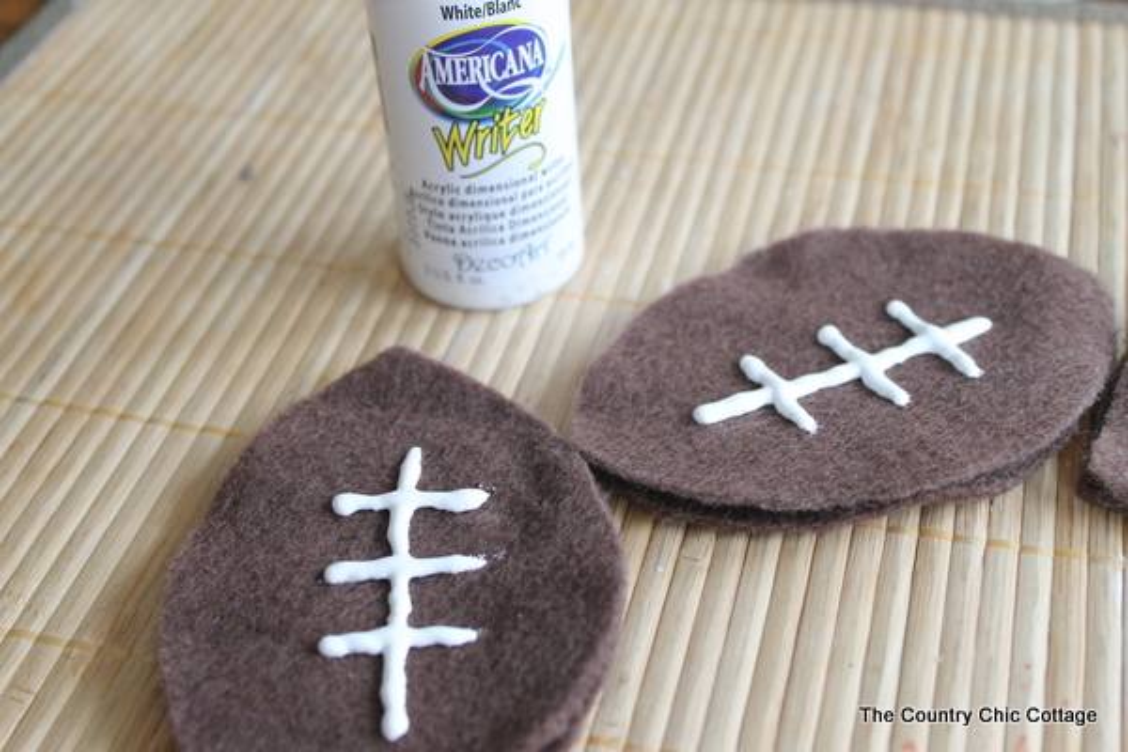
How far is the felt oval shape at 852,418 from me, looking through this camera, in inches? approx. 10.6 inches
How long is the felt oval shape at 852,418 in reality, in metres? approx. 0.089 metres
